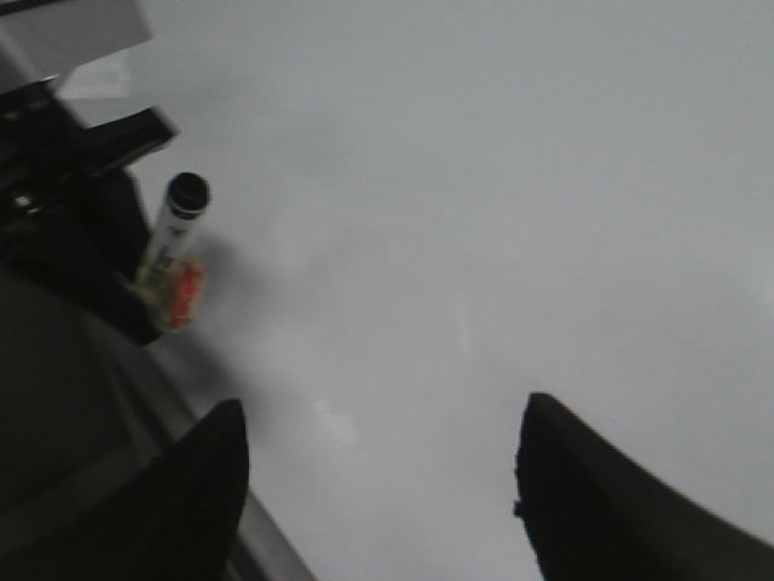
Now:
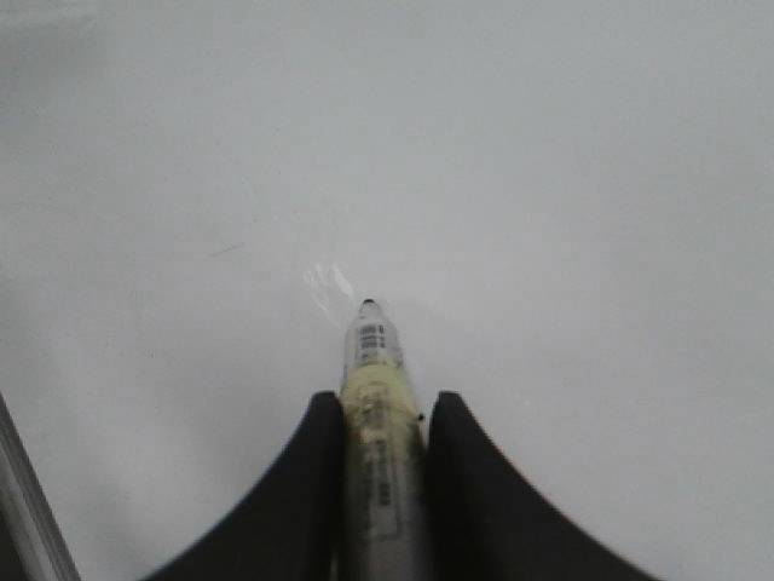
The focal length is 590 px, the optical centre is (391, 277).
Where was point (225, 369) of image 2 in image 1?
[339, 337]
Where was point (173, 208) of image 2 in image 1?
[295, 251]
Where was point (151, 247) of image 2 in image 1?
[282, 276]
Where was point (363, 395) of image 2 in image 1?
moved
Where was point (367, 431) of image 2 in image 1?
moved
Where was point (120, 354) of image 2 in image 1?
[265, 342]
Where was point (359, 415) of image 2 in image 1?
on the gripper
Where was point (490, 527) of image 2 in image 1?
on the gripper
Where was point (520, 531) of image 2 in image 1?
on the gripper
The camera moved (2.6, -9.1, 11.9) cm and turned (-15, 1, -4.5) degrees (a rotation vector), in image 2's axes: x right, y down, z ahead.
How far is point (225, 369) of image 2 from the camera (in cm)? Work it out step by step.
Same point in image 1: (339, 337)
Lens distortion: small
Without the rotation = (339, 337) rotated by (15, -1, 4.5) degrees = (330, 177)
Shift in y = 177 - 369 = -192 px
Pixels from centre = 177 - 277 = -100 px
Depth = (focal length * move down - pixels from centre * move ahead) / shift = (590 * (-9.1) - (-100) * 11.9) / (-192) = (-5369 - (-1190)) / (-192) = -4179 / (-192) = 21.8 cm
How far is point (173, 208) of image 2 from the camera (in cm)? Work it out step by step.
Same point in image 1: (295, 251)
Lens distortion: small
Without the rotation = (295, 251) rotated by (15, -1, 4.5) degrees = (288, 82)
Shift in y = 82 - 208 = -126 px
Pixels from centre = 82 - 277 = -195 px
Depth = (focal length * move down - pixels from centre * move ahead) / shift = (590 * (-9.1) - (-195) * 11.9) / (-126) = (-5369 - (-2320.5)) / (-126) = -3048.5 / (-126) = 24.2 cm
